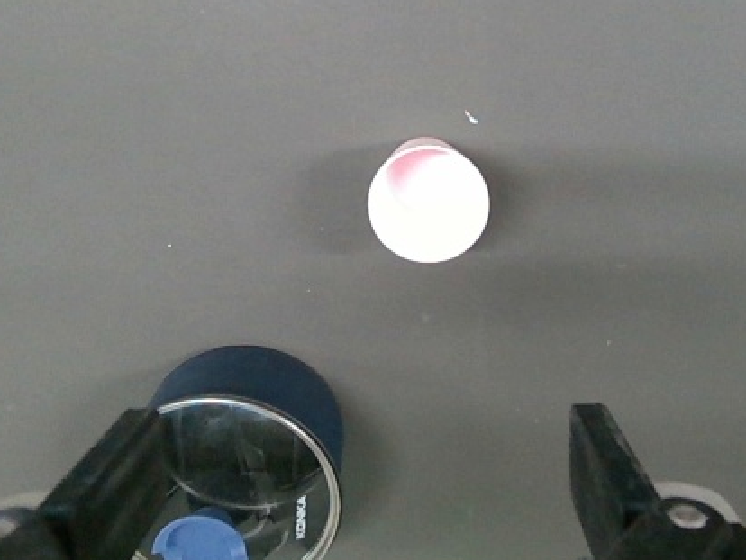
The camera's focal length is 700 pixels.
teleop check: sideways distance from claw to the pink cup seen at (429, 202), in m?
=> 0.021 meters right.
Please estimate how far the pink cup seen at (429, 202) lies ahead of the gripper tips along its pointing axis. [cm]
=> 31.7 centimeters.
